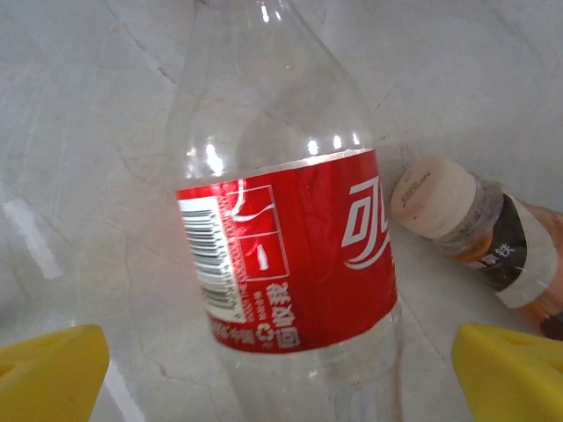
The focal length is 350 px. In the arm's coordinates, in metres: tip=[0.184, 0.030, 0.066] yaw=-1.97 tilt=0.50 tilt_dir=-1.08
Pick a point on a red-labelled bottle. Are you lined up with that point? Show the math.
Red-labelled bottle: at (274, 170)
Where the gripper would land: (279, 342)
Offset right in the image ≈ -0.004 m
Offset up in the image ≈ 0.045 m
Image right, in the arm's axes = (cos(yaw), sin(yaw)) = (cos(-1.97), sin(-1.97)) = (-0.389, -0.921)
Image up, in the arm's axes = (-sin(yaw), cos(yaw)) = (0.921, -0.389)
Move = offset right × image right + offset up × image up = -0.004 × (-0.389, -0.921) + 0.045 × (0.921, -0.389) = (0.043, -0.014) m
New position = tip + move = (0.184, 0.030) + (0.043, -0.014) = (0.227, 0.016) m
Length of the move = √(0.043² + (-0.014)²) = 0.045 m
Lined up (within 0.02 m)? 0.045 ≥ 0.02, so no
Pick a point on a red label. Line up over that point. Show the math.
Red label: at (290, 246)
Where the gripper would land: (279, 342)
Offset right in the image ≈ 0.000 m
Offset up in the image ≈ 0.027 m
Image right, in the arm's axes = (cos(yaw), sin(yaw)) = (cos(-1.97), sin(-1.97)) = (-0.389, -0.921)
Image up, in the arm's axes = (-sin(yaw), cos(yaw)) = (0.921, -0.389)
Move = offset right × image right + offset up × image up = 0.000 × (-0.389, -0.921) + 0.027 × (0.921, -0.389) = (0.025, -0.011) m
New position = tip + move = (0.184, 0.030) + (0.025, -0.011) = (0.209, 0.019) m
Length of the move = √(0.025² + (-0.011)²) = 0.027 m
Lined up to begin with (within 0.02 m)? 0.027 ≥ 0.02, so no
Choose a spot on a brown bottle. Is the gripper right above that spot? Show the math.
Brown bottle: at (505, 237)
Where the gripper would land: (279, 342)
Offset right in the image ≈ 0.096 m
Offset up in the image ≈ 0.022 m
Image right, in the arm's axes = (cos(yaw), sin(yaw)) = (cos(-1.97), sin(-1.97)) = (-0.389, -0.921)
Image up, in the arm's axes = (-sin(yaw), cos(yaw)) = (0.921, -0.389)
Move = offset right × image right + offset up × image up = 0.096 × (-0.389, -0.921) + 0.022 × (0.921, -0.389) = (-0.017, -0.097) m
New position = tip + move = (0.184, 0.030) + (-0.017, -0.097) = (0.167, -0.067) m
Length of the move = √((-0.017)² + (-0.097)²) = 0.098 m
Lined up (within 0.02 m)? 0.098 ≥ 0.02, so no
